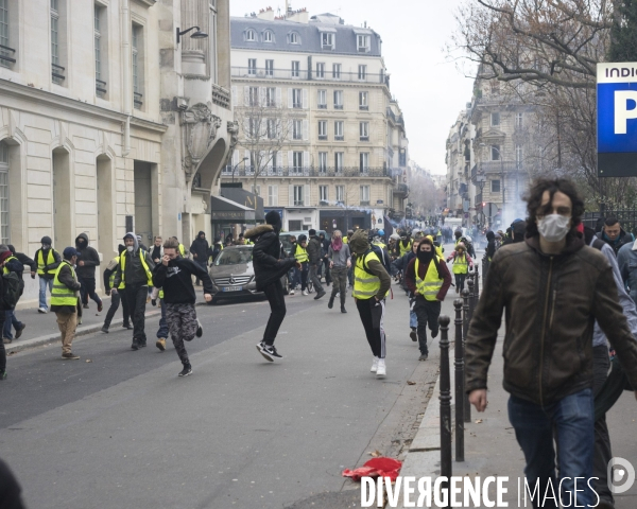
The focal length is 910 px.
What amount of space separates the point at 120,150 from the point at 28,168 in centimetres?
634

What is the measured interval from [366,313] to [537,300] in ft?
22.4

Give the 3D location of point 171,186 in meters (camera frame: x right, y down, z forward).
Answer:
(-5.23, -2.44, 32.25)

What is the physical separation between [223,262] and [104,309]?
4208mm

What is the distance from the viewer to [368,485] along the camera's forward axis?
6.20 meters

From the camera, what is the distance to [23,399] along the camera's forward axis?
983 cm

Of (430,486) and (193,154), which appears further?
(193,154)

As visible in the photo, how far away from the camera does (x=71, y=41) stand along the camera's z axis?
2472cm

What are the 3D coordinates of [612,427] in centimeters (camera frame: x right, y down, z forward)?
(236, 140, 728)

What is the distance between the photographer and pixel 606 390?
17.1ft

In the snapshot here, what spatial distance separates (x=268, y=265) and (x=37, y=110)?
12665 millimetres

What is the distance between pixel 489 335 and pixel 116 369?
332 inches

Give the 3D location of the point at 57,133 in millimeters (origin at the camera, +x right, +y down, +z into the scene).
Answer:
(-6829, -3185, 23734)

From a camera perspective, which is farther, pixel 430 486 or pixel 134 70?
pixel 134 70

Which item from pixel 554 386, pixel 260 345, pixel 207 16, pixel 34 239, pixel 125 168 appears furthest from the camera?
pixel 207 16

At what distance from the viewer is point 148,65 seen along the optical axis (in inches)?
1205

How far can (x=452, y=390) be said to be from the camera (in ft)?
30.5

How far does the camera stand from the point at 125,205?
93.7 feet

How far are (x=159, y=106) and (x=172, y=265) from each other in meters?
21.3

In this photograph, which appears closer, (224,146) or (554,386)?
(554,386)

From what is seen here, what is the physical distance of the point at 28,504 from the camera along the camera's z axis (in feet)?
19.1

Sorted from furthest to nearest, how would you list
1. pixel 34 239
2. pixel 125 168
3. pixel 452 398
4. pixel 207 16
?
pixel 207 16 > pixel 125 168 > pixel 34 239 > pixel 452 398

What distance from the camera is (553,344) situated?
4.03 metres
